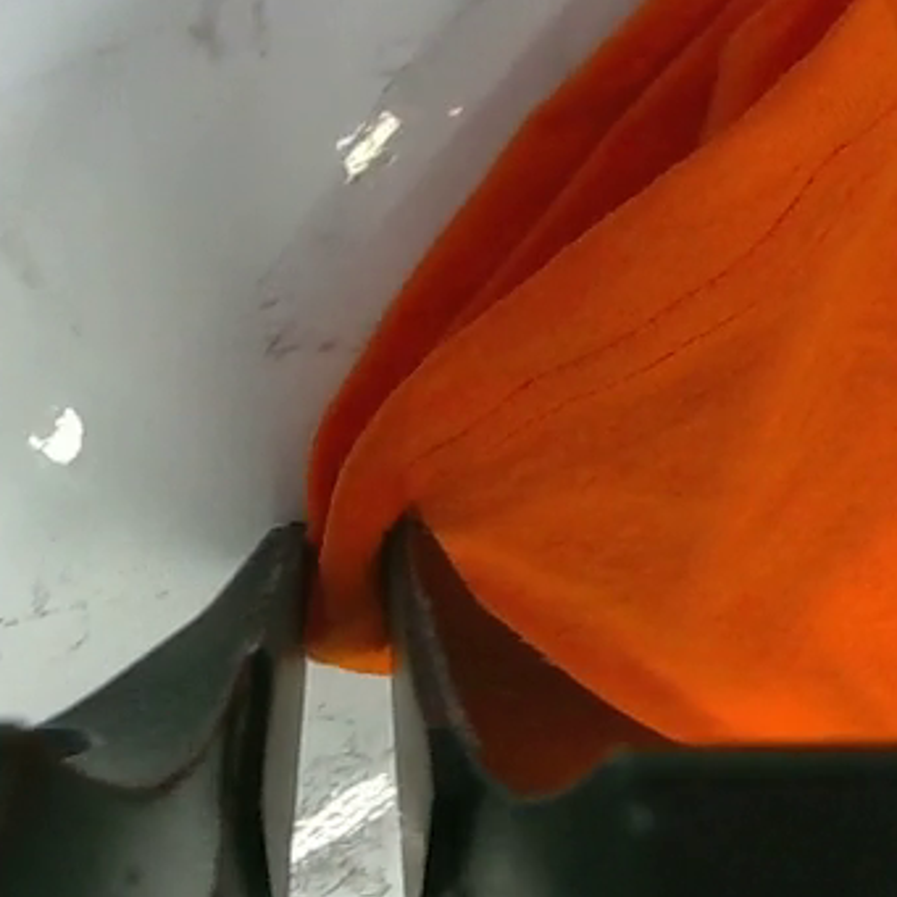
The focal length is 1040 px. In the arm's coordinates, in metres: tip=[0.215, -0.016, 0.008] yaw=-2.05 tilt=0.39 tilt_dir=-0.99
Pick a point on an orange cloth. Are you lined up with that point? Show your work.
Orange cloth: pixel (774, 390)
Spot straight below the gripper: (342, 548)
Gap right in the picture ≈ 0.065 m
Gap up in the picture ≈ 0.019 m
Picture right, in the arm's axes = (cos(yaw), sin(yaw)) = (cos(-2.05), sin(-2.05)) = (-0.461, -0.887)
Picture up, in the arm's axes = (-sin(yaw), cos(yaw)) = (0.887, -0.461)
Move = gap right × picture right + gap up × picture up = 0.065 × (-0.461, -0.887) + 0.019 × (0.887, -0.461) = (-0.013, -0.066) m
Goal = tip + move = (0.215, -0.016) + (-0.013, -0.066) = (0.202, -0.082) m
Length of the move = √((-0.013)² + (-0.066)²) = 0.067 m
Lined up (within 0.02 m)? 0.067 ≥ 0.02, so no
